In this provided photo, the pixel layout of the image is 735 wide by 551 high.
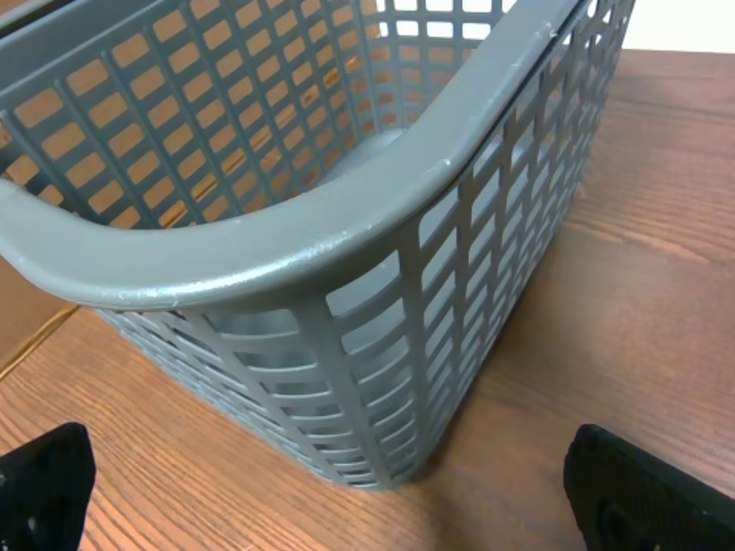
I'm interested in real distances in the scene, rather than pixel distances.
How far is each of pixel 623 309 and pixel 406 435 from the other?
8.98 inches

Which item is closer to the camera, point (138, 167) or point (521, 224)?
point (521, 224)

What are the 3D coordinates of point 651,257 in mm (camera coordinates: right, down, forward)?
(227, -14, 419)

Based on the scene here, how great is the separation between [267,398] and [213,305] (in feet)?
0.288

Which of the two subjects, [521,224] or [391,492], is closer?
[521,224]

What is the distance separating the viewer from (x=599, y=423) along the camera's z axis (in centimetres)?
33.4

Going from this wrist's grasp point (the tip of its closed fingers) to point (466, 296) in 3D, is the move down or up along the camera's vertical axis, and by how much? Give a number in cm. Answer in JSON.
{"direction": "up", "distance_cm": 2.5}

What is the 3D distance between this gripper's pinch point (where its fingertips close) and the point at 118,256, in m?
0.061

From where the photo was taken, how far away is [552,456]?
1.065 ft

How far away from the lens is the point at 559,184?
328mm

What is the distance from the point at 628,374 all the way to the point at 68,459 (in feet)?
1.172

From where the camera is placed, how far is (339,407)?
187 mm

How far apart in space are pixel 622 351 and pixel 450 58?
288 mm

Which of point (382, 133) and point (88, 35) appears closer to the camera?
point (88, 35)

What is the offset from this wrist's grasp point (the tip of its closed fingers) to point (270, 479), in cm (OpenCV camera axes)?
(-5.9, 11.0, 24.9)

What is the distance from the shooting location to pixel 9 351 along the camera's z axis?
457 millimetres

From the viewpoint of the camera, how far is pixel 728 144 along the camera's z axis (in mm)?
497

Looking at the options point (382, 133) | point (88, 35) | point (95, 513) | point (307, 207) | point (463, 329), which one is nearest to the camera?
point (307, 207)

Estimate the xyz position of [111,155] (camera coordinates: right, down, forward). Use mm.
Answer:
(-176, -83, 326)

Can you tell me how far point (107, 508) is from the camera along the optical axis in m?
0.347

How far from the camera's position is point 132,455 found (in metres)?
0.373

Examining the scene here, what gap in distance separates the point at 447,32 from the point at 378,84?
0.089 meters

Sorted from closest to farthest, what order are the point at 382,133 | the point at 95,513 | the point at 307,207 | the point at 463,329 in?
the point at 307,207 → the point at 463,329 → the point at 95,513 → the point at 382,133

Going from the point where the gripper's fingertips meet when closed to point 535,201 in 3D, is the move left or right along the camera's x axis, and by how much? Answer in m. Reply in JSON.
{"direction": "right", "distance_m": 0.099}

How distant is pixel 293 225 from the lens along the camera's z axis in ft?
0.334

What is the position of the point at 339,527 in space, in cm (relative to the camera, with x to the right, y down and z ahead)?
(-1.9, 16.1, 31.5)

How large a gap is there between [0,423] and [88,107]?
305 millimetres
